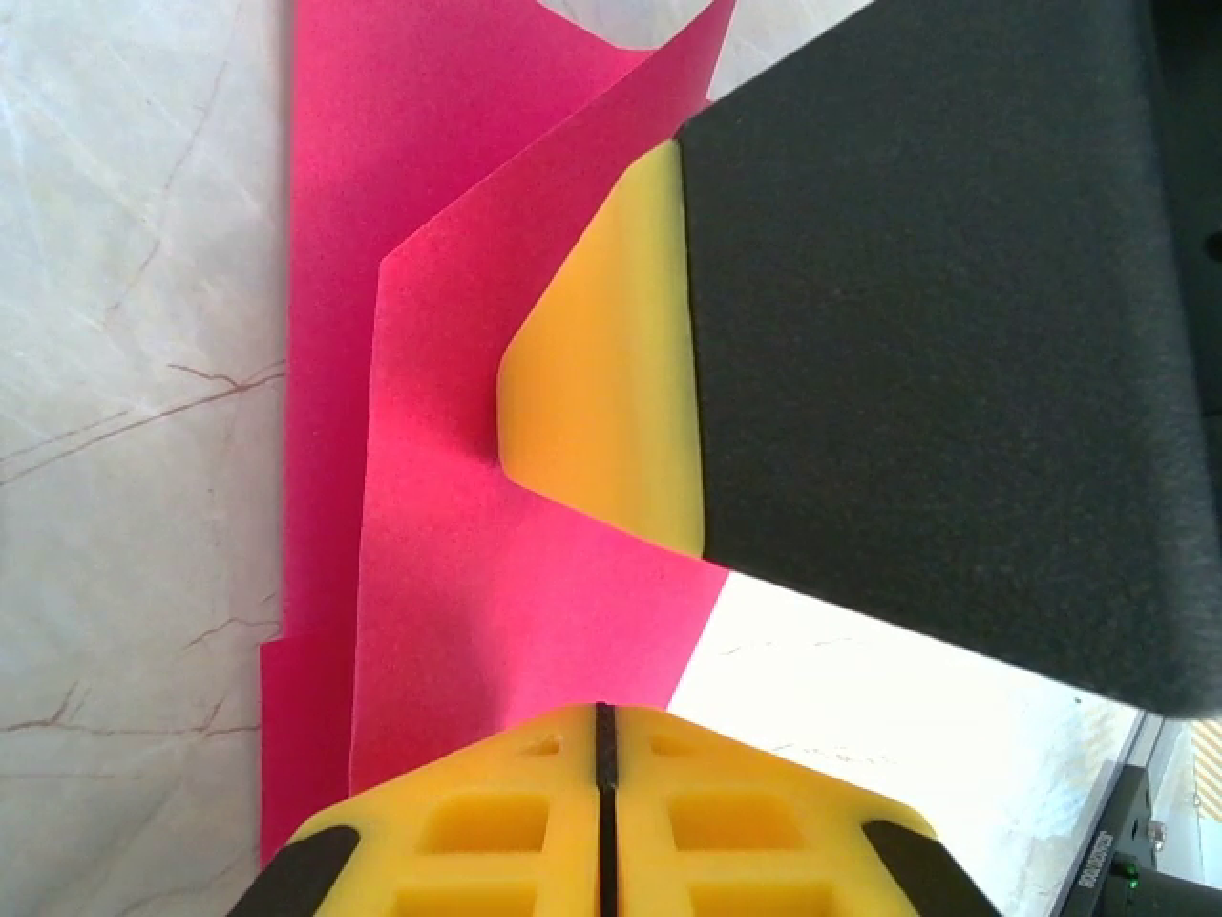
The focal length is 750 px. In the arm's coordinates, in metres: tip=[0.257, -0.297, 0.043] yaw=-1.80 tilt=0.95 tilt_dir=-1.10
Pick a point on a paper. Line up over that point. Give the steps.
Paper: at (506, 610)
Where the gripper would land: (480, 712)
Error right in the picture ≈ 0.004 m
Error up in the picture ≈ 0.015 m
Picture right, in the arm's axes = (cos(yaw), sin(yaw)) = (cos(-1.80), sin(-1.80)) = (-0.227, -0.974)
Picture up, in the arm's axes = (-sin(yaw), cos(yaw)) = (0.974, -0.227)
Move = error right × picture right + error up × picture up = 0.004 × (-0.227, -0.974) + 0.015 × (0.974, -0.227) = (0.014, -0.007) m
New position = tip + move = (0.257, -0.297) + (0.014, -0.007) = (0.271, -0.304) m
Length of the move = √(0.014² + (-0.007)²) = 0.016 m
Lined up already (within 0.02 m)? 0.016 < 0.02, so yes
